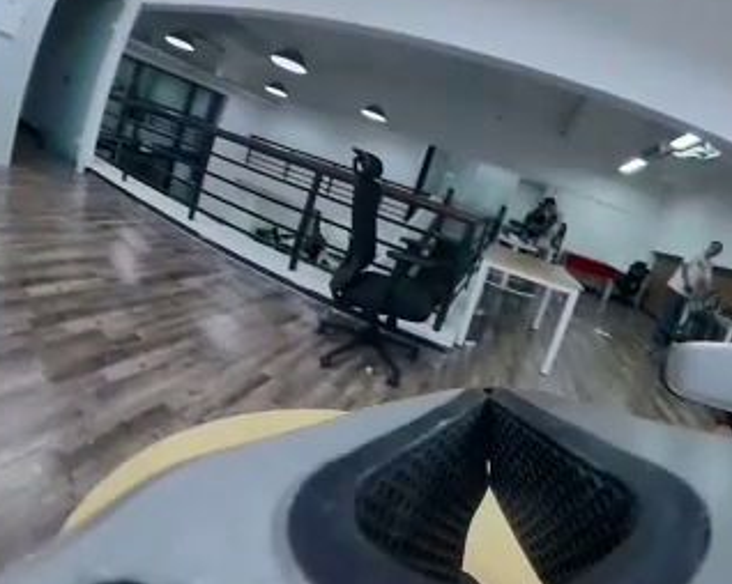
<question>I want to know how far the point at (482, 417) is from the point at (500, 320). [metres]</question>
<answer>The distance is about 3.605 m.</answer>
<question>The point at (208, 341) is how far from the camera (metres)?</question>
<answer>It's roughly 1.934 m from the lens.</answer>
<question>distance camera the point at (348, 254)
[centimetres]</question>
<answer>About 194.6 cm.</answer>
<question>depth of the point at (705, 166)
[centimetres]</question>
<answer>Maybe 336.9 cm.</answer>
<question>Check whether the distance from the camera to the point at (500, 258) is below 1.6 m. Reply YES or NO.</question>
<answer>NO.</answer>
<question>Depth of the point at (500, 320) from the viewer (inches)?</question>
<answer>Approximately 135.5 in.</answer>
